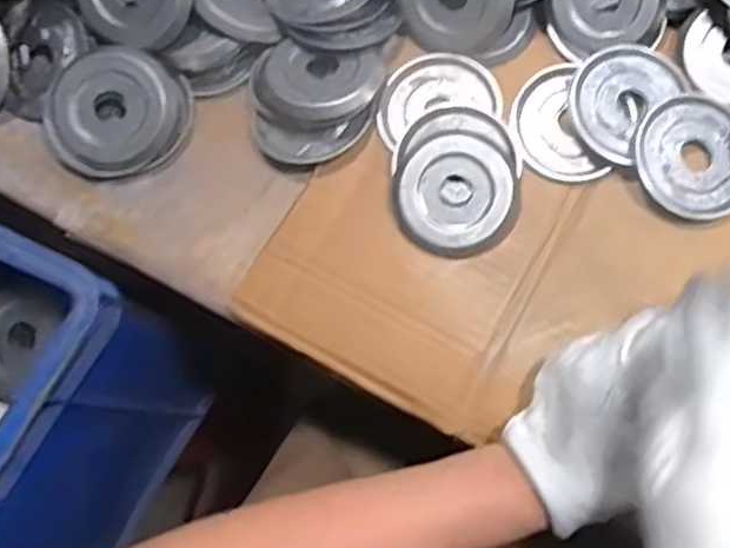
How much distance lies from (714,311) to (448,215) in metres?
0.193

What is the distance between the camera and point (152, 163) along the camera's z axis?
1.903 feet

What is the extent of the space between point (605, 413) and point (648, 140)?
0.614ft

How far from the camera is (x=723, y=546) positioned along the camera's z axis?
0.329 meters

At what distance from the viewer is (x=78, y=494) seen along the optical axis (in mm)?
654

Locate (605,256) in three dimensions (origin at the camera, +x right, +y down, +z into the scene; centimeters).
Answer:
(16.3, -1.1, 48.9)

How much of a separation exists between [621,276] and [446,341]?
12.4 cm

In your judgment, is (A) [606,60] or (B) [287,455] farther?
(B) [287,455]

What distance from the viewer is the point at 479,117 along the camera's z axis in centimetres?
51.6

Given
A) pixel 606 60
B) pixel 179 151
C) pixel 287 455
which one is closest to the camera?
pixel 606 60

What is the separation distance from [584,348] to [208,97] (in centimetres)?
33.5

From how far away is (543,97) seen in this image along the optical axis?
0.512 meters

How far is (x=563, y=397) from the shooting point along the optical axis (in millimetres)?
421

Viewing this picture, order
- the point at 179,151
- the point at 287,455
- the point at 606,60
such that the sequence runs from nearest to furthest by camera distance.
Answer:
the point at 606,60, the point at 179,151, the point at 287,455

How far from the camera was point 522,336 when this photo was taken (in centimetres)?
49.3

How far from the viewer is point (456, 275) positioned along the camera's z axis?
51.6 cm

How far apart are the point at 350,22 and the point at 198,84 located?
0.126 m

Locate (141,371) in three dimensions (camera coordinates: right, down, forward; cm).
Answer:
(-17.0, 7.3, 67.8)

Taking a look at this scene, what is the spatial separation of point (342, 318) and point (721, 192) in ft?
0.885

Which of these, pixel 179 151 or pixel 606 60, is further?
pixel 179 151

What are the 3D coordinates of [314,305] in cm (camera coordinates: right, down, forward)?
(-2.9, 1.9, 53.7)

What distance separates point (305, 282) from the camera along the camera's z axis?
0.539m

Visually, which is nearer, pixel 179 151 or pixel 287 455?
pixel 179 151
